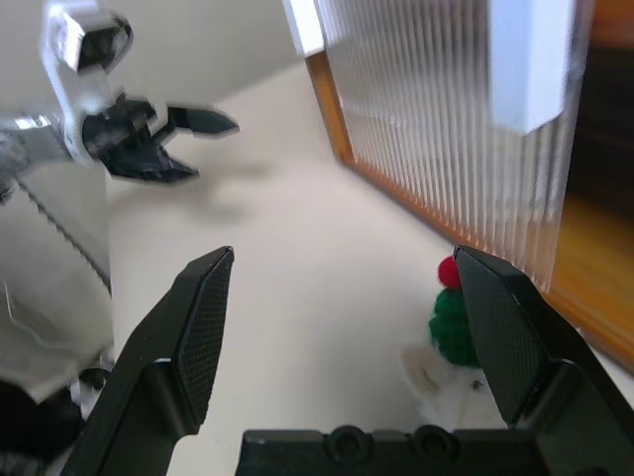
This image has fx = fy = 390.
Question: Need depth of the spot at (x=125, y=200) from the camera.
Answer: Approximately 19.5 inches.

Question: If you measured from the camera, would the spot at (x=534, y=305) or the spot at (x=351, y=89) be closer?
Answer: That's the spot at (x=534, y=305).

Question: By what amount is the spot at (x=413, y=115) deeper than the spot at (x=170, y=395)?
Answer: Depth difference is 7.1 inches.

Question: Camera-to-spot at (x=439, y=429) range?
Answer: Depth: 2.5 inches.

Question: what's the real distance the spot at (x=413, y=115) to the spot at (x=586, y=328)
Answer: Straight line: 6.3 inches.

